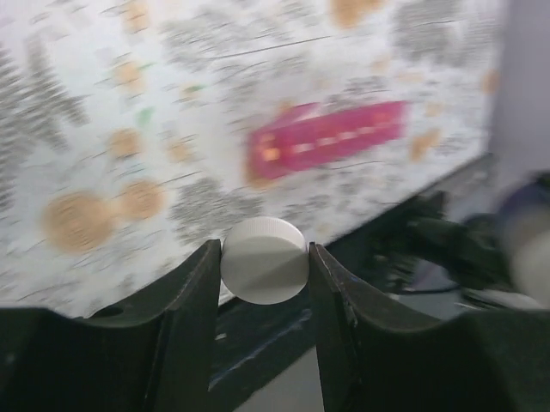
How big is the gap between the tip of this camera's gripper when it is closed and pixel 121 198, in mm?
122

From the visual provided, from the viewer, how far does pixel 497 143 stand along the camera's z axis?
2.014ft

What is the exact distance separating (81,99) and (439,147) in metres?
0.458

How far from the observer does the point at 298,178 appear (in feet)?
1.047

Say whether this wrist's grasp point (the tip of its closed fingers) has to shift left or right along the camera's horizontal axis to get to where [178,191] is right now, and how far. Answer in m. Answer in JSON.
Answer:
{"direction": "left", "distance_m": 0.064}

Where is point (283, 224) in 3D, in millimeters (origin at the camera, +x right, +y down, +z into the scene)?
(6, 6, 141)

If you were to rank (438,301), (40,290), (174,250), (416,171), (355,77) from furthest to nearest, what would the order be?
(438,301) → (416,171) → (355,77) → (174,250) → (40,290)

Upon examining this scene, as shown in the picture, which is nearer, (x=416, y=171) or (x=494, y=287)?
(x=494, y=287)

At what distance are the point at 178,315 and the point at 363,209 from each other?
35.6 centimetres

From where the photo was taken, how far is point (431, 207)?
50.4cm

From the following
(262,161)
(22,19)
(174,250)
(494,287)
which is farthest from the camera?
(494,287)

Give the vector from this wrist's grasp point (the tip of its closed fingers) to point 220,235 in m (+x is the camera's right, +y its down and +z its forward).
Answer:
(-0.038, 0.004, 0.130)

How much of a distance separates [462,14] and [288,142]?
345 millimetres

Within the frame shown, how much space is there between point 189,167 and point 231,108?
56 mm

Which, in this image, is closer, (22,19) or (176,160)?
(22,19)

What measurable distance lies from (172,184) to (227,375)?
0.632ft

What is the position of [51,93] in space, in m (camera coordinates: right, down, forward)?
(-0.119, -0.063, 0.183)

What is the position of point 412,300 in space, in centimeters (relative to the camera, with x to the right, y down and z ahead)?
(23.8, 15.2, 55.5)

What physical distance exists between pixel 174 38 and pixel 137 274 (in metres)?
0.163

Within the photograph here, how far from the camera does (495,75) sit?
0.544 meters

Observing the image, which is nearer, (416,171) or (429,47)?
(429,47)

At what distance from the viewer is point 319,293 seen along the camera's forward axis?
88mm

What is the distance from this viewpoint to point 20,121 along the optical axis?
178mm

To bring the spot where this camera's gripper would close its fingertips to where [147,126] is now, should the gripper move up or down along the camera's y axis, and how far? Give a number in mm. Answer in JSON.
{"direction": "up", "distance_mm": 72}

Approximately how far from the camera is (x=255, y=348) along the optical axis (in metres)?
0.344

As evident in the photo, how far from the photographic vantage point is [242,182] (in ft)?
0.919

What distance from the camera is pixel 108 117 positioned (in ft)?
0.671
